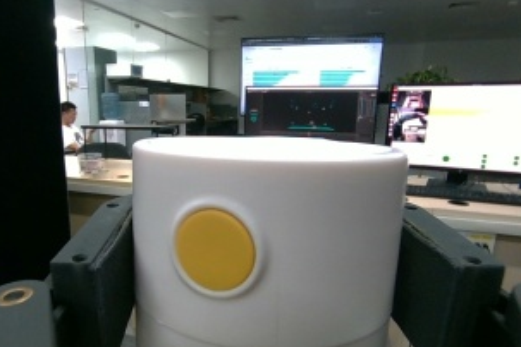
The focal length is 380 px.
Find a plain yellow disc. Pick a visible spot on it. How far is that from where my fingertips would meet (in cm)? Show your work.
Where the fingertips would meet: pixel (250, 216), depth ≈ 11.2 cm
Plain yellow disc: pixel (215, 249), depth ≈ 6.5 cm
Ahead = object depth − fingertip depth = 6.5 − 11.2 = -4.7 cm
Right of the fingertips ≈ -1.0 cm
Down from the fingertips ≈ 0.3 cm
Total distance = √(ahead² + right² + down²) = √((-4.7)² + (-1.0)² + 0.3²) = 4.8 cm
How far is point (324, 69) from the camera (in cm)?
399.5
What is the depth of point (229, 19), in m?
5.074
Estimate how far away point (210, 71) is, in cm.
595.3
